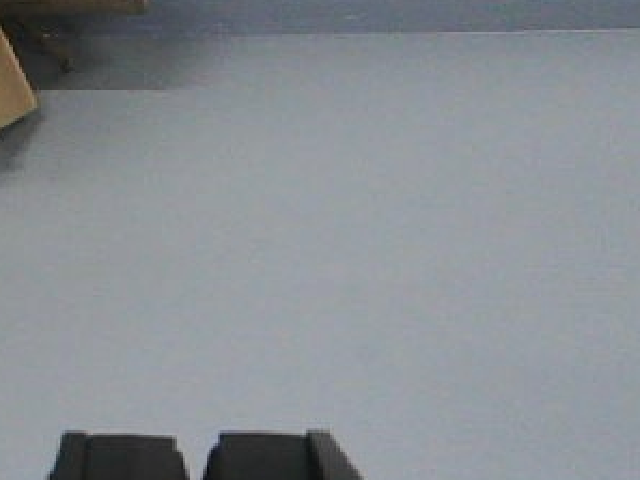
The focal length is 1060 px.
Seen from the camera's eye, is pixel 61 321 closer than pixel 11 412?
No

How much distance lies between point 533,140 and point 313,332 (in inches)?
26.26

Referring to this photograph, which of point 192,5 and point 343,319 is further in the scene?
point 192,5

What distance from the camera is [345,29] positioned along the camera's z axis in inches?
89.76

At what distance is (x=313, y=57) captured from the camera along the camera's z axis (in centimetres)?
219.5

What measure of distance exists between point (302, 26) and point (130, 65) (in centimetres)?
38.1

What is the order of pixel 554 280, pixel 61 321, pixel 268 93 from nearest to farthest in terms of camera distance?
pixel 61 321, pixel 554 280, pixel 268 93

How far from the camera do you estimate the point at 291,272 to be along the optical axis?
1.63 metres

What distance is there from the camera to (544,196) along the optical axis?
5.989 feet

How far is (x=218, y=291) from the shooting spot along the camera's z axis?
1.58 metres

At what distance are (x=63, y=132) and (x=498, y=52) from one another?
0.91m

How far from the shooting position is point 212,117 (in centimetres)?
198.5

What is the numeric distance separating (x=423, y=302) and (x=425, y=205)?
25.0cm

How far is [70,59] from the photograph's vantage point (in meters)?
2.12

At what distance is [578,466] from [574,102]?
0.92 metres

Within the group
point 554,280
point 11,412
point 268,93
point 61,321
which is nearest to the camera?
point 11,412

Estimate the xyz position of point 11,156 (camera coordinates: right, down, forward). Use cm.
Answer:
(-54.6, -14.9, 185.0)

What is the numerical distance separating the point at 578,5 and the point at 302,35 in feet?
1.87

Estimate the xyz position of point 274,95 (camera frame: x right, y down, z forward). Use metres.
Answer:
(-0.088, -0.279, 2.060)

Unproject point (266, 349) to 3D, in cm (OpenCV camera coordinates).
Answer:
(-7.5, 15.3, 148.6)

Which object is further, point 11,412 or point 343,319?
point 343,319

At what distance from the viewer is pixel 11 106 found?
1829 mm

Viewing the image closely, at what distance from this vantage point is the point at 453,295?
160.3 cm
